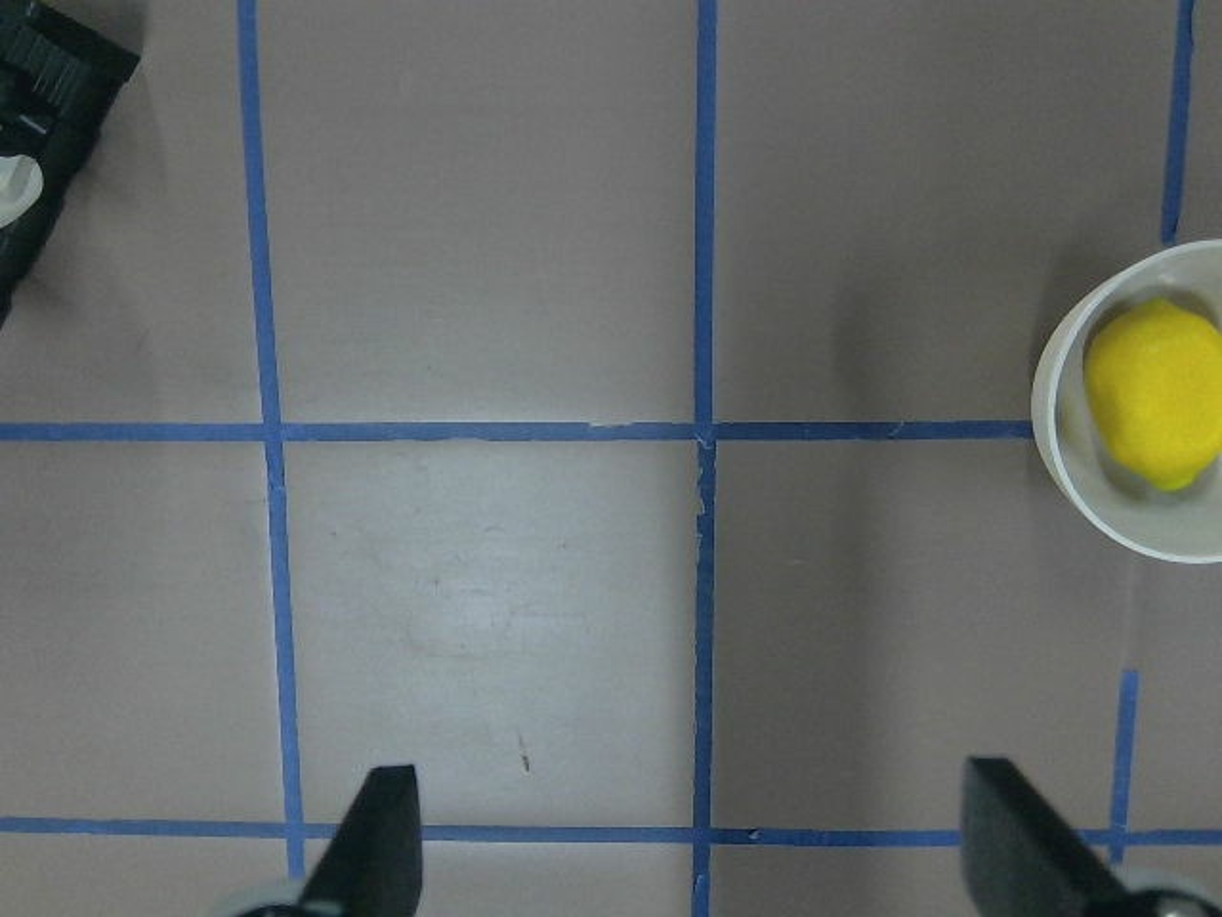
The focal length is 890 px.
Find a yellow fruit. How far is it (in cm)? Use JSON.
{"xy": [1156, 358], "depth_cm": 42.2}
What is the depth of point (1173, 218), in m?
0.47
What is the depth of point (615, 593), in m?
0.50
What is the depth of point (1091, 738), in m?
0.51
